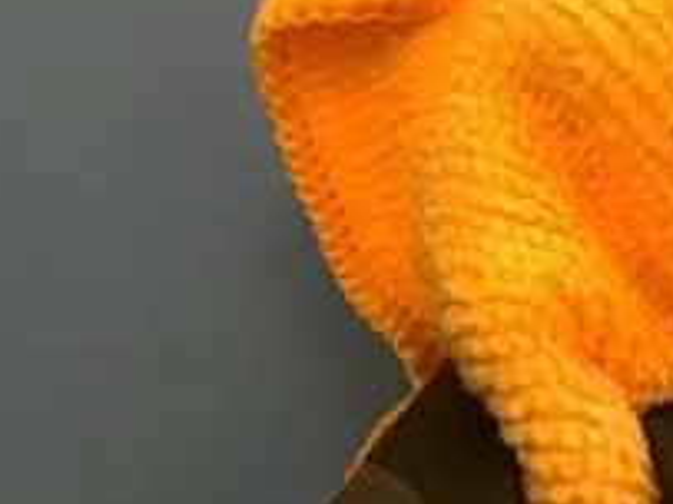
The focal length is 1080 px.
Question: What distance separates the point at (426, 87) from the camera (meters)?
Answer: 0.096m

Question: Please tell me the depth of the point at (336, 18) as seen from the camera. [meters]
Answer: 0.098m

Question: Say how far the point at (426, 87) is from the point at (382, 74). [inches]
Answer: 0.3in

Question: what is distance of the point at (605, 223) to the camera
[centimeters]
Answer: 8.3cm

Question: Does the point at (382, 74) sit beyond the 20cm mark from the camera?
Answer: No

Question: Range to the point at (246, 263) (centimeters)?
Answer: 14.9cm

